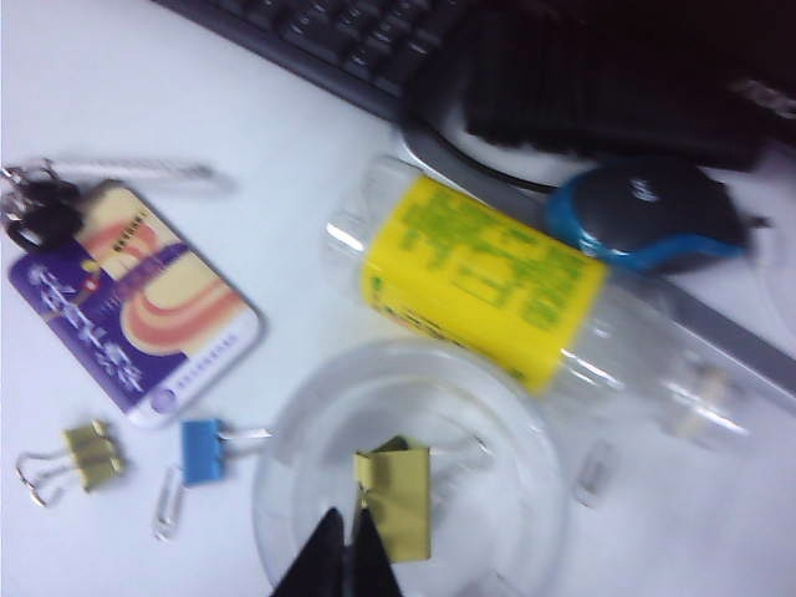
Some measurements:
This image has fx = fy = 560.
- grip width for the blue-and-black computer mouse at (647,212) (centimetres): 5
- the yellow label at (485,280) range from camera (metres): 0.21
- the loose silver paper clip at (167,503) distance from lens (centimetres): 23
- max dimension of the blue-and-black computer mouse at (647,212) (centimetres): 9
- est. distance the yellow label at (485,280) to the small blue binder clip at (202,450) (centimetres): 14
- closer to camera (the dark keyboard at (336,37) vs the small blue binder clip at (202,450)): small blue binder clip
